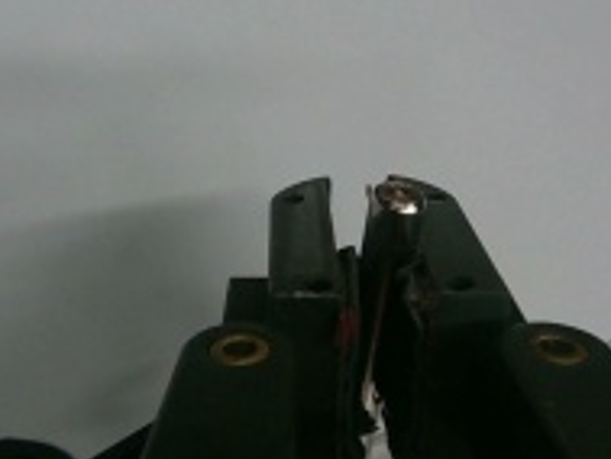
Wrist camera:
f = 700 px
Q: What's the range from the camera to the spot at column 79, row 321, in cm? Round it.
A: 12 centimeters
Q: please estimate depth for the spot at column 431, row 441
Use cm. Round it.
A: 8 centimeters
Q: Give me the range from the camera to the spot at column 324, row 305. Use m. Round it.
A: 0.08 meters
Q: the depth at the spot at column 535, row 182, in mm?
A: 181 millimeters
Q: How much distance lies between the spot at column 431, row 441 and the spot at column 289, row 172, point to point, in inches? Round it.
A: 3 inches
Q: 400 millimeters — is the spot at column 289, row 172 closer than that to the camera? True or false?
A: True
